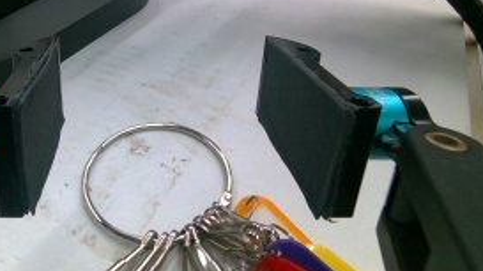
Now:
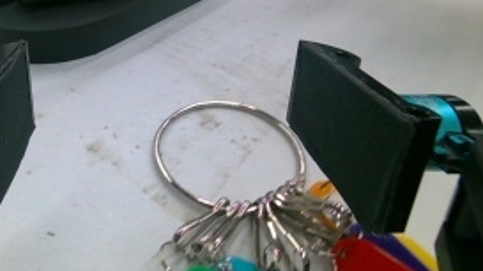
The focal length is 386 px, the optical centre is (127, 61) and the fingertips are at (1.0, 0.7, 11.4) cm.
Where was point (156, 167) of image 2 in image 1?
[85, 204]
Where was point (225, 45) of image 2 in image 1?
[155, 61]
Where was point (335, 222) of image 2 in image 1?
[255, 243]
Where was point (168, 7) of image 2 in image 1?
[98, 28]
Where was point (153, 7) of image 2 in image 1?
[79, 31]
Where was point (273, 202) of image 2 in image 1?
[200, 227]
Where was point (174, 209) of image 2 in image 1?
[103, 249]
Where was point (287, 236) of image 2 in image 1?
[212, 263]
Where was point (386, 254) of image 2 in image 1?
[302, 269]
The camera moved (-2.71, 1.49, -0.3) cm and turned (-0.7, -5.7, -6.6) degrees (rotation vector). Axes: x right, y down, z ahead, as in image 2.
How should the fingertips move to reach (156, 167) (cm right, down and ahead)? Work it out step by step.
In image 1: (85, 204)
Lens distortion: small
Without the rotation = (85, 204) rotated by (0.7, 5.7, 6.6) degrees = (108, 194)
Disparity in x = 108 - 156 = -48 px
Pixels from centre = 108 - 127 = -19 px
Depth = (focal length * move right - pixels from centre * move ahead) / disparity = (386 * (-2.71) - (-19) * (-0.3)) / (-48) = (-1046.06 - 5.7) / (-48) = -1051.76 / (-48) = 21.9 cm
Right of the camera = (x - centre x) * depth / focal length = (156 - 127) * 21.9 / 386 = 1.6 cm
Down from the camera = (y - centre y) * depth / focal length = (167 - 61) * 21.9 / 386 = 6.0 cm
Offset = (right, down, depth) - fingertips = (1.6, 6.0, 21.9) - (1.0, 0.7, 11.4) = (0.6, 5.3, 10.5) cm
Between the fingers? no
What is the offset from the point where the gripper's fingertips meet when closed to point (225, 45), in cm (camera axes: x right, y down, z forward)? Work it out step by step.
In image 1: (155, 61)
Lens distortion: small
Without the rotation = (155, 61) rotated by (0.7, 5.7, 6.6) degrees = (194, 62)
Disparity in x = 194 - 225 = -31 px
Pixels from centre = 194 - 127 = 67 px
Depth = (focal length * move right - pixels from centre * move ahead) / disparity = (386 * (-2.71) - 67 * (-0.3)) / (-31) = (-1046.06 - (-20.1)) / (-31) = -1025.96 / (-31) = 33.1 cm
Right of the camera = (x - centre x) * depth / focal length = (225 - 127) * 33.1 / 386 = 8.4 cm
Down from the camera = (y - centre y) * depth / focal length = (45 - 61) * 33.1 / 386 = -1.4 cm
Offset = (right, down, depth) - fingertips = (8.4, -1.4, 33.1) - (1.0, 0.7, 11.4) = (7.4, -2.1, 21.7) cm
Between the fingers? no
